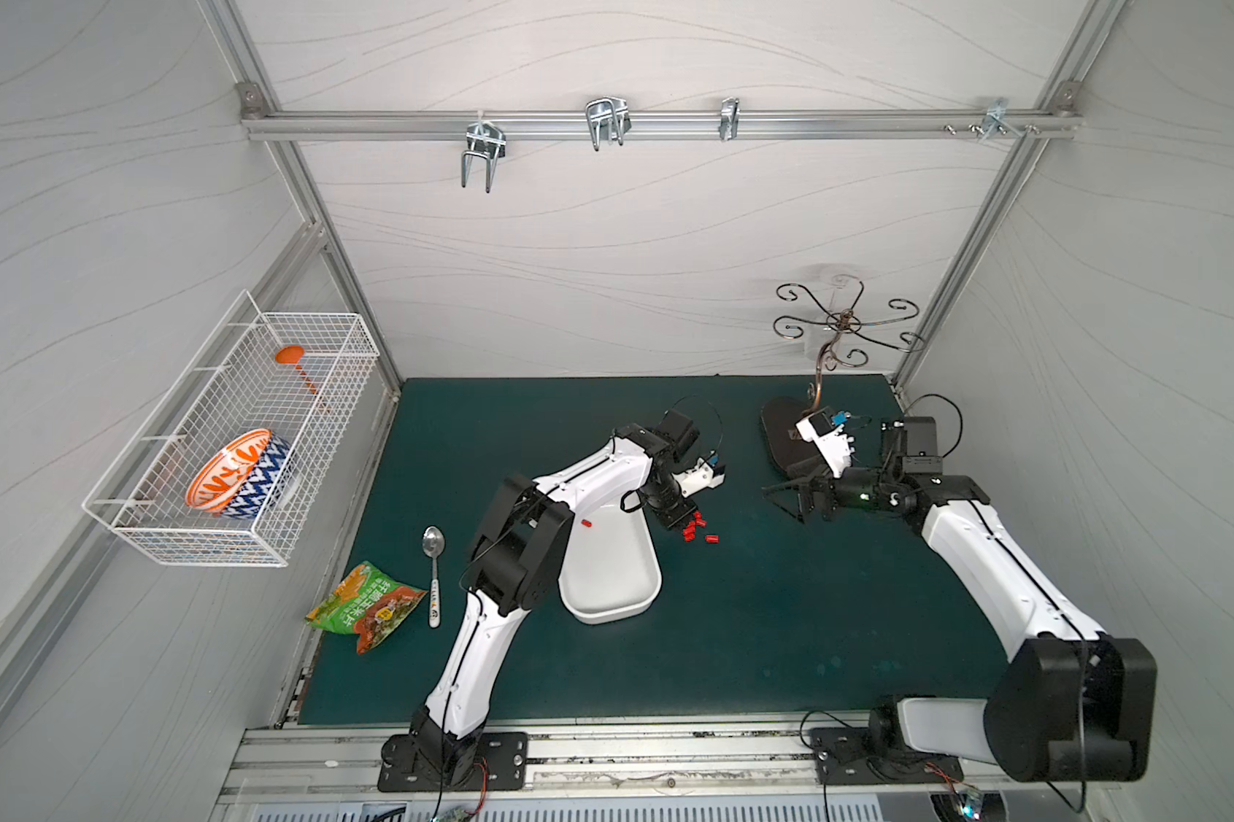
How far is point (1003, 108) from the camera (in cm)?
77.6
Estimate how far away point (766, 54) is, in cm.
77.1
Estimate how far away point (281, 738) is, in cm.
78.3
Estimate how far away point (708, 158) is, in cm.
88.3
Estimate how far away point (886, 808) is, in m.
0.722
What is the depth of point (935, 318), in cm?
111.0
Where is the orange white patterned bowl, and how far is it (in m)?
(238, 483), 0.584 m
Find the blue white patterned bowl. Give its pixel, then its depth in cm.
(263, 489), 59.6 cm
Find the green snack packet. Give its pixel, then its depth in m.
(368, 605), 0.858 m
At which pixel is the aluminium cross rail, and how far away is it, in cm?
(257, 123), 77.9 cm
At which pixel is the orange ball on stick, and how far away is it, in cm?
(290, 355), 80.0 cm
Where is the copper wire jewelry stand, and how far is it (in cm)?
(844, 327), 88.1 cm
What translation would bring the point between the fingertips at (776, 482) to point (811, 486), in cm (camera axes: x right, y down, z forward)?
2.0, -0.4, -9.8
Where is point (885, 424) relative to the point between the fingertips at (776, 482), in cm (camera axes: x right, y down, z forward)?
10.8, -8.8, -12.4
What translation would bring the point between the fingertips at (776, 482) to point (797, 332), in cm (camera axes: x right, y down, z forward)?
4.2, -23.6, 2.6
